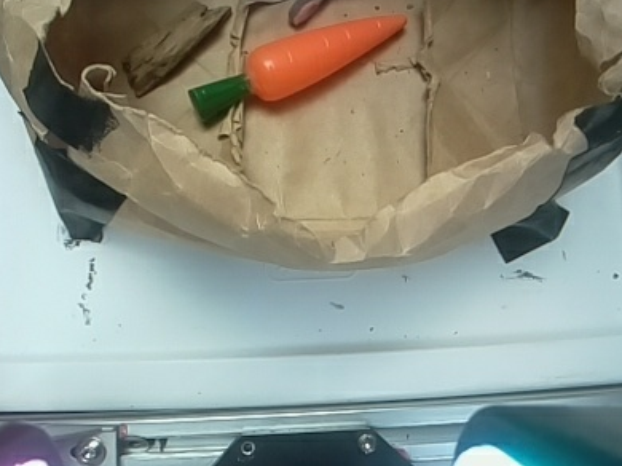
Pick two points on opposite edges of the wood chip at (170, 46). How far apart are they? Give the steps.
True size: about 6.7 cm
Endpoints: (127, 81), (221, 7)
Size in the image = sqrt((221 - 127)^2 + (81 - 7)^2) = 120 px
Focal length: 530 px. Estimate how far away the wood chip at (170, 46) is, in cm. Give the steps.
Distance from the camera = focal length * true size / size in the image = 530 * 6.7 / 120 = 29.6 cm
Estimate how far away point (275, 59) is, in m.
0.27
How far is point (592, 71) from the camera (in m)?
0.20
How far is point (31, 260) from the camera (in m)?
0.29
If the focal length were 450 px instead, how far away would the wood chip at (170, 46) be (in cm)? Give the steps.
Distance from the camera = focal length * true size / size in the image = 450 * 6.7 / 120 = 25.1 cm
